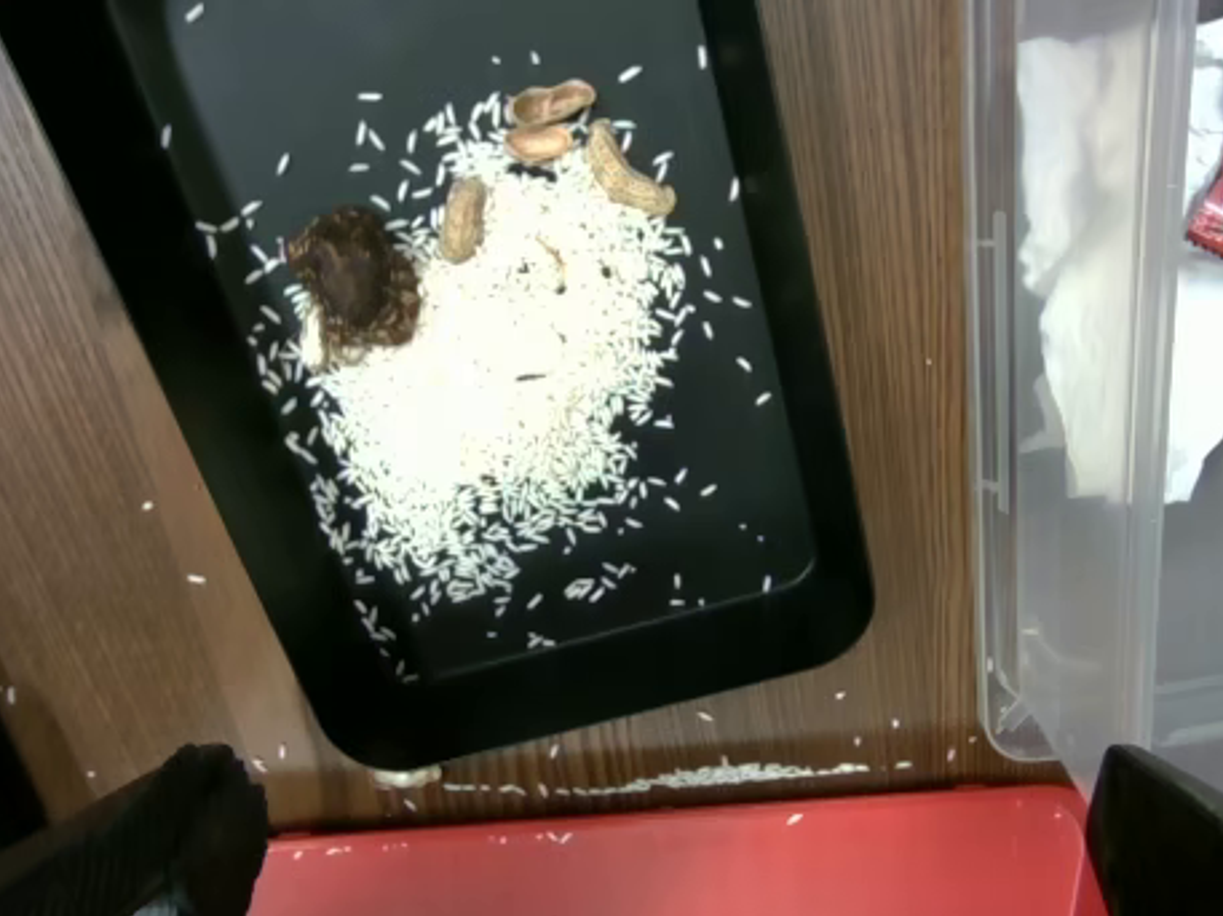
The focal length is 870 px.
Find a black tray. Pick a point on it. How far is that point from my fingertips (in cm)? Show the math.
Where the fingertips would meet: at (666, 790), depth ≈ 9.5 cm
Black tray: at (250, 79), depth ≈ 25.7 cm
Forward = object depth − fingertip depth = 25.7 − 9.5 = 16.2 cm
Right of the fingertips ≈ -12.6 cm
Down from the fingertips ≈ -15.4 cm
Total distance = √(forward² + right² + down²) = √(16.2² + (-12.6)² + (-15.4)²) = 25.7 cm
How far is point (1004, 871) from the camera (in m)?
0.373
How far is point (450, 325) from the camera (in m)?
0.283
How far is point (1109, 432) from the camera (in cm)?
24.1
